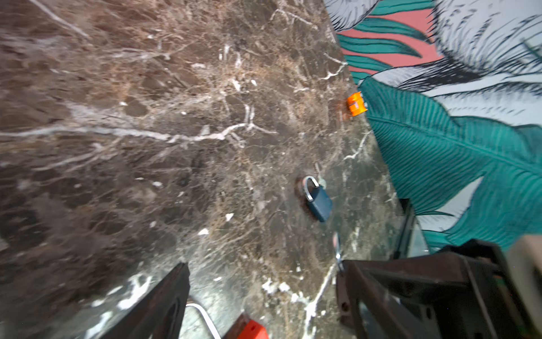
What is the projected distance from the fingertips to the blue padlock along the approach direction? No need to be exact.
15 cm.

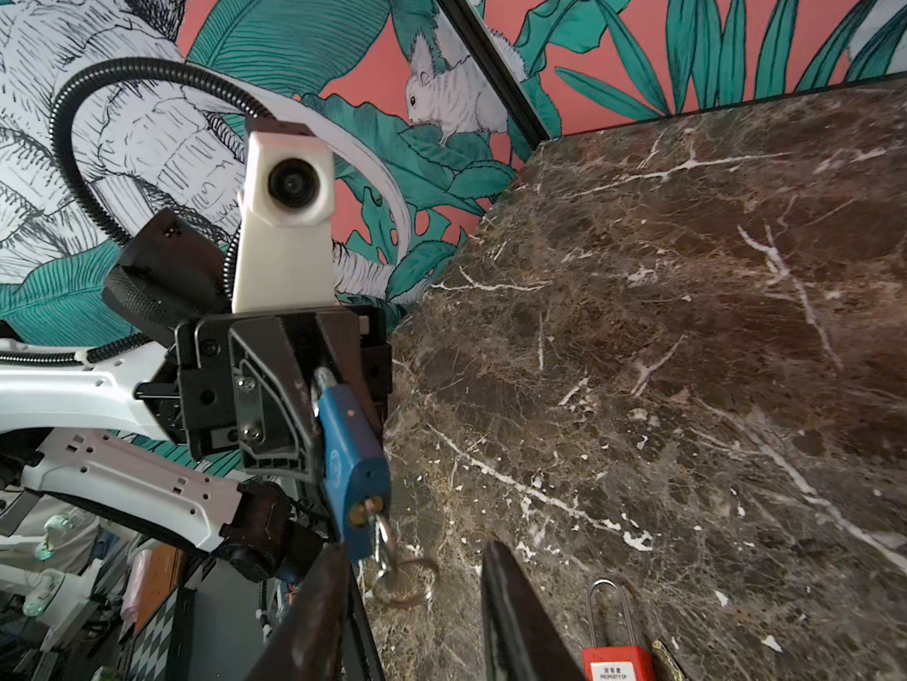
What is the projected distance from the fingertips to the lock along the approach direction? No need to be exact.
8 cm.

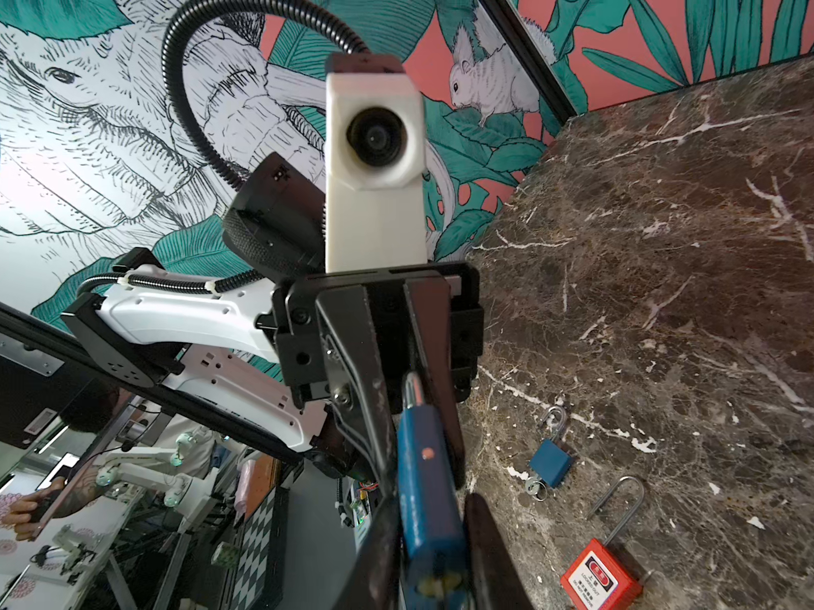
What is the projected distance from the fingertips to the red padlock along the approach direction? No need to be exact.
9 cm.

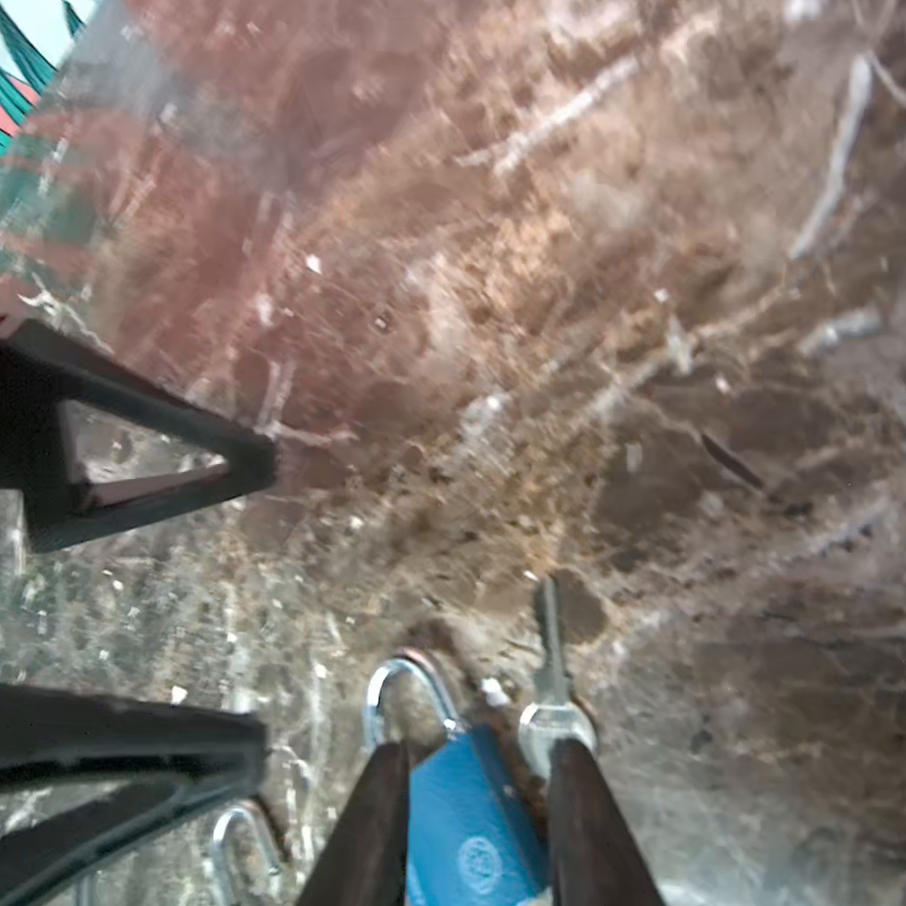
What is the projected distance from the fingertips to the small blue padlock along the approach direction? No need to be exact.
2 cm.

